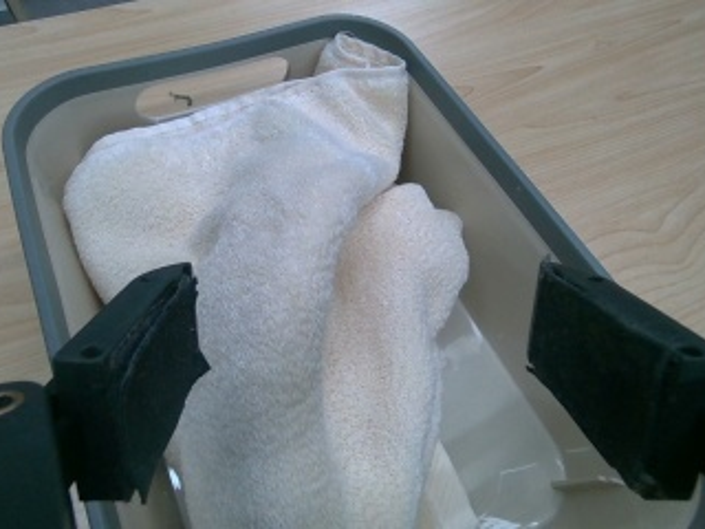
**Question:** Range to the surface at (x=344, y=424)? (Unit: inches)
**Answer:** about 6.5 inches

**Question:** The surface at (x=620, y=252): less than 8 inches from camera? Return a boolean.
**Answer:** false

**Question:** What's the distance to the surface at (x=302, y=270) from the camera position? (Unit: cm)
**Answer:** about 15.0 centimetres

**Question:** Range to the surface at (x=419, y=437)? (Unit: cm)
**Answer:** about 16.3 centimetres

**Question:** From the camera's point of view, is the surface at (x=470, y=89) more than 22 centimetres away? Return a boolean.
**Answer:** true

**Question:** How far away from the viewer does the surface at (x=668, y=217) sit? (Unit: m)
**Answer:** about 0.340 metres

